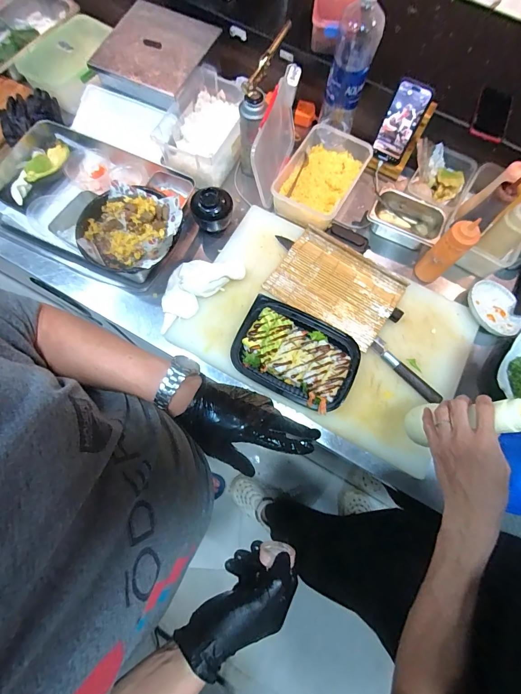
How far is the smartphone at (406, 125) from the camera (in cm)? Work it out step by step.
Edge pixels: (420, 83), (381, 161)
True size parallel to the image plane: about 20.5 cm
Size in pixels = sqrt((420 - 381)^2 + (161 - 83)^2) = 87 px
Focal length: about 320 px
Distance = focal length * true size / size in pixels = 320 * 20.5 / 87 = 75.4 cm
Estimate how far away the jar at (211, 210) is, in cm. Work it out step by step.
Edge pixels: (212, 186), (212, 234)
True size parallel to the image plane: about 11.2 cm
Size in pixels = 234 - 186 = 48 px
Distance = focal length * true size / size in pixels = 320 * 11.2 / 48 = 74.7 cm
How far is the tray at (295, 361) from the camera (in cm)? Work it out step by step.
Edge pixels: (240, 327), (352, 384)
True size parallel to the image plane: about 26.2 cm
Size in pixels = sqrt((352 - 240)^2 + (384 - 327)^2) = 126 px
Distance = focal length * true size / size in pixels = 320 * 26.2 / 126 = 66.5 cm
